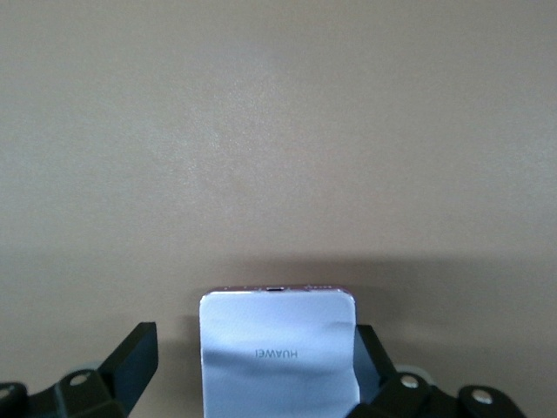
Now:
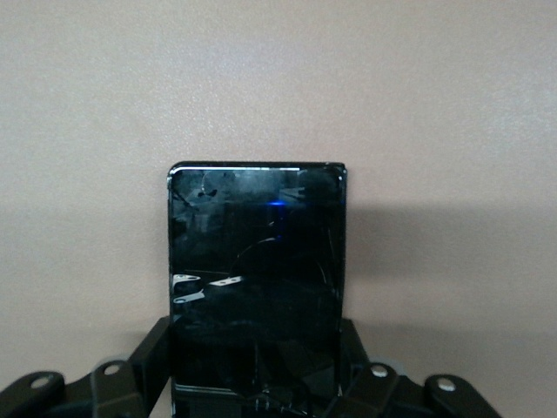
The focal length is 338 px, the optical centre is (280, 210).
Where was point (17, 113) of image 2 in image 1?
[142, 174]
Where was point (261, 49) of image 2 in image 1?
[341, 126]
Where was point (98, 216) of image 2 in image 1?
[201, 259]
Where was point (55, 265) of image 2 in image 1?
[161, 299]
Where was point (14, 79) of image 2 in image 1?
[143, 148]
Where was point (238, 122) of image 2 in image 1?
[322, 184]
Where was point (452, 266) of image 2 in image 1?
[508, 311]
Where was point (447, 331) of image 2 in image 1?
[506, 371]
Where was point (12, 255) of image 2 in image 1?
[126, 290]
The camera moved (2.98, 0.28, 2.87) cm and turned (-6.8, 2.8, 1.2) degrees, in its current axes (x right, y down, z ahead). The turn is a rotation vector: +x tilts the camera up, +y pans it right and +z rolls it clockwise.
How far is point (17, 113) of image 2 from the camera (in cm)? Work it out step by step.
In image 1: (142, 174)
Lens distortion: small
Corrected for the turn = (142, 174) rotated by (6.8, -2.8, -1.2) degrees = (118, 135)
Shift in x = 118 - 17 = 101 px
Pixels from centre = 118 - 280 = -162 px
Depth = (focal length * move right - pixels from centre * move ahead) / shift = (338 * 2.98 - (-162) * 2.87) / 101 = (1007.24 - (-464.94)) / 101 = 1472.18 / 101 = 14.6 cm
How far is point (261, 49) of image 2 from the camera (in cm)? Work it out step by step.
In image 1: (341, 126)
Lens distortion: small
Corrected for the turn = (341, 126) rotated by (6.8, -2.8, -1.2) degrees = (324, 82)
Shift in x = 324 - 261 = 63 px
Pixels from centre = 324 - 280 = 44 px
Depth = (focal length * move right - pixels from centre * move ahead) / shift = (338 * 2.98 - 44 * 2.87) / 63 = (1007.24 - 126.28) / 63 = 880.96 / 63 = 14.0 cm
